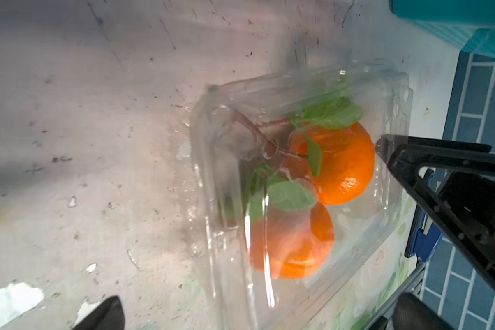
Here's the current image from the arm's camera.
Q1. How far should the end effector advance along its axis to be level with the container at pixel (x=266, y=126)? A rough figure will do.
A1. about 12 centimeters

